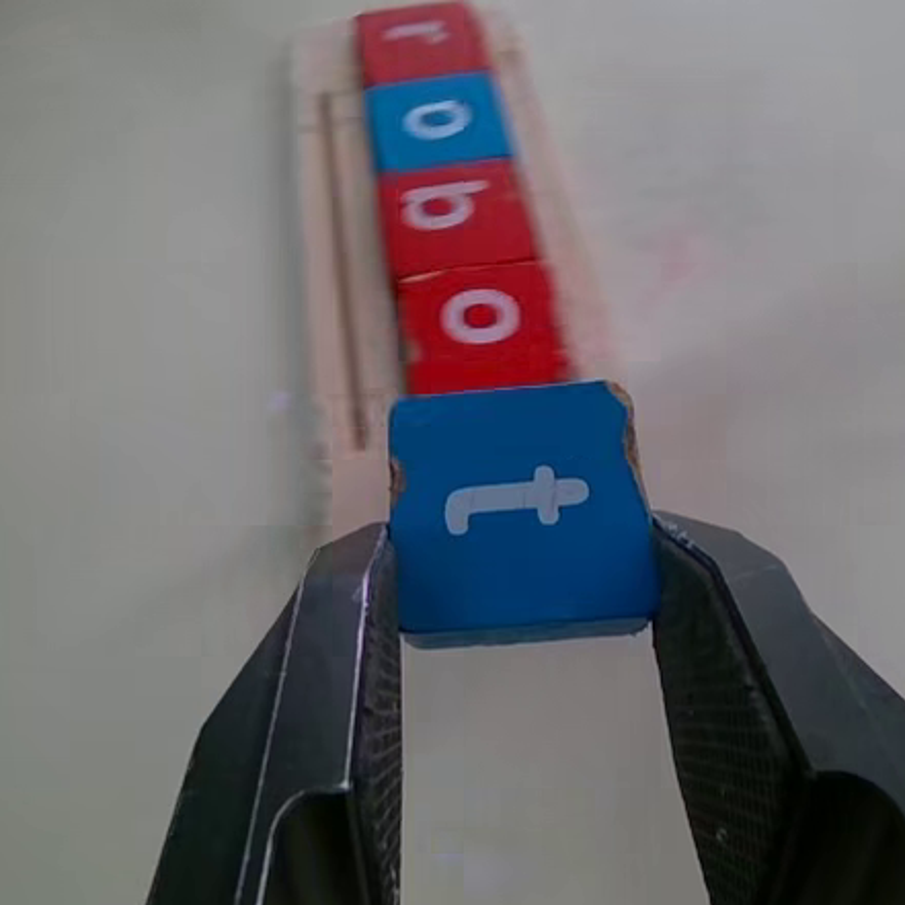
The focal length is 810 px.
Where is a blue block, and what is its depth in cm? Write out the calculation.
Position in the image: (524, 516)
Opposite edges: (390, 526), (646, 503)
Size in pixels = sqrt((646 - 390)^2 + (526 - 503)^2) = 257 px
Real size ≈ 3.1 cm
Depth = focal length * real size / size in pixels = 810 * 3.1 / 257 = 9.8 cm
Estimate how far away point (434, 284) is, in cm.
17.4
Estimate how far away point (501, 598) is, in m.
0.093
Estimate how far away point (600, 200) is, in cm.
20.0
